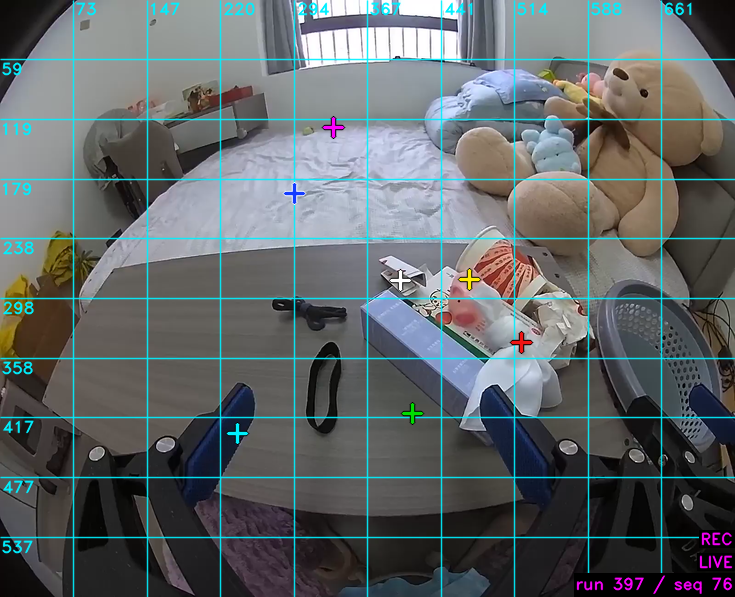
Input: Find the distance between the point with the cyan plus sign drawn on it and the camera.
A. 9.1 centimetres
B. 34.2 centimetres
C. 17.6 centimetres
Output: A
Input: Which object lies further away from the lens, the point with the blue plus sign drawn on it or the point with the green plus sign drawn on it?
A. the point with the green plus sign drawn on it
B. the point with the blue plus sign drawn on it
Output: B
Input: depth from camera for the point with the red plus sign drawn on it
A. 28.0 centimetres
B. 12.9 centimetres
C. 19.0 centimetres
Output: C
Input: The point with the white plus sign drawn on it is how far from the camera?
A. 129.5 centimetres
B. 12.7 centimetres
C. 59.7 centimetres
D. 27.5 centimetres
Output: D
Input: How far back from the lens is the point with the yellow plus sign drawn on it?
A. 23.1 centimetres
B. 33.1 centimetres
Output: A
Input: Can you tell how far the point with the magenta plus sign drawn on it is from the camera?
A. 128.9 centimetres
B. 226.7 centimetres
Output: A
